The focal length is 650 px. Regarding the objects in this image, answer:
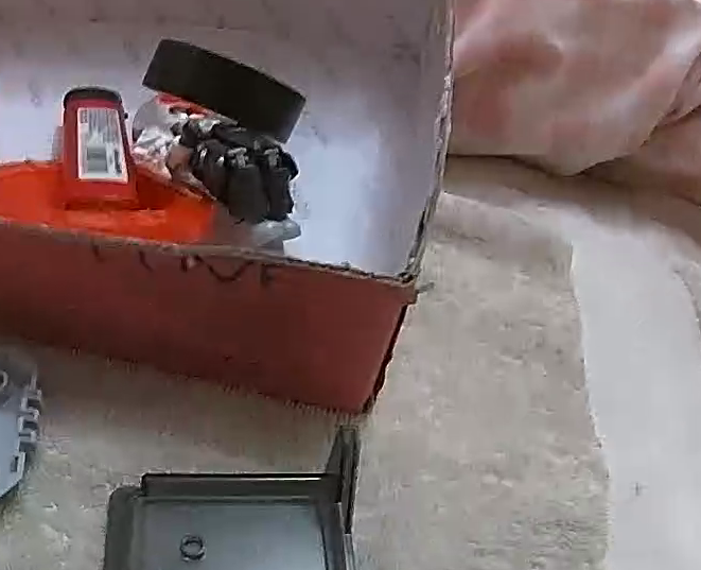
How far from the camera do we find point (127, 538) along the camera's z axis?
11.2 cm

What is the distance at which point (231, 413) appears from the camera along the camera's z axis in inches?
5.87

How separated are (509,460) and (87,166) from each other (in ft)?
0.429

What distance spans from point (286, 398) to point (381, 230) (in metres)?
0.063

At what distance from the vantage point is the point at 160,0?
251 mm

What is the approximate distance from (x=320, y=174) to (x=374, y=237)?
1.16 inches

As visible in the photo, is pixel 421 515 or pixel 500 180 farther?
pixel 500 180

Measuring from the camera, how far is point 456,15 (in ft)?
0.812

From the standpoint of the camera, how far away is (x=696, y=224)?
29.4 centimetres

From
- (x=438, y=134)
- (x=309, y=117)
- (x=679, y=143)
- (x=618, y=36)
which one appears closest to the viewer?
(x=438, y=134)

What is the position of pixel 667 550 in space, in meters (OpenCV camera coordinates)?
(0.084, 0.060, 0.142)

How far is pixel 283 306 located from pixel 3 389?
67 mm

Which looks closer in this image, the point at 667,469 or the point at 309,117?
the point at 667,469

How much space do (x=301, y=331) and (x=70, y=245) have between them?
51 mm

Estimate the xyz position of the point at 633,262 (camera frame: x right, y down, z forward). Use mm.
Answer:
(115, -14, 247)

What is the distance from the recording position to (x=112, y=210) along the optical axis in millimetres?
154

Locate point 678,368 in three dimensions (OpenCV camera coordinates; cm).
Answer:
(10.8, 2.1, 19.4)

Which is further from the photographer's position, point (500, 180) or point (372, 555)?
point (500, 180)

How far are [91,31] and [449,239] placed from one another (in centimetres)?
17.1

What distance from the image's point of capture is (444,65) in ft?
0.565

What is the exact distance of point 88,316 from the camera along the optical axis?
142 mm

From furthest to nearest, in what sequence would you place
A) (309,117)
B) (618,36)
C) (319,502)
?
(618,36), (309,117), (319,502)

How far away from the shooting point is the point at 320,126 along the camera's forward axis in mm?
220
